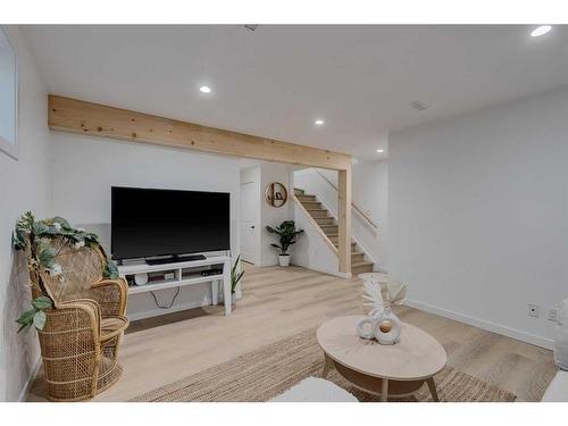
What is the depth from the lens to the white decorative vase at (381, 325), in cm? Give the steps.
Edges: (356, 327), (401, 327)
True size across the view ≈ 30.4 cm
Size in pixels = 401 - 356 = 45 px
Focal length ≈ 280 px
Depth = focal length * true size / size in pixels = 280 * 30.4 / 45 = 189.2 cm
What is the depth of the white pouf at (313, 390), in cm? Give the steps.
Edges: (268, 400), (358, 399)
True size across the view ≈ 39.3 cm
Size in pixels = sqrt((358 - 268)^2 + (400 - 399)^2) = 90 px
Depth = focal length * true size / size in pixels = 280 * 39.3 / 90 = 122.3 cm
